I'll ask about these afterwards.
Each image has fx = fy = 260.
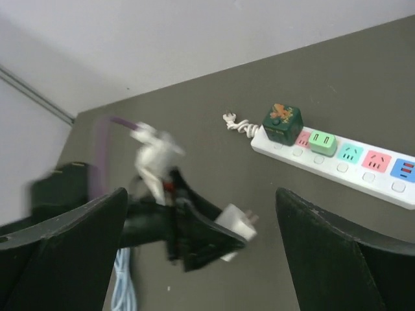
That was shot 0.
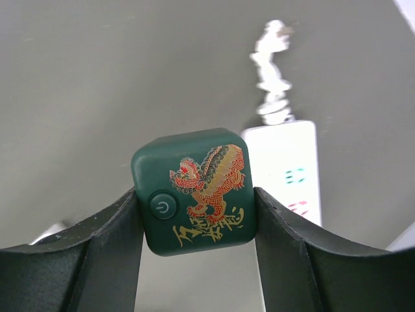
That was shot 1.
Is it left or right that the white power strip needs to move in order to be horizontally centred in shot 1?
Left.

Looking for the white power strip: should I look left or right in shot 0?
Right.

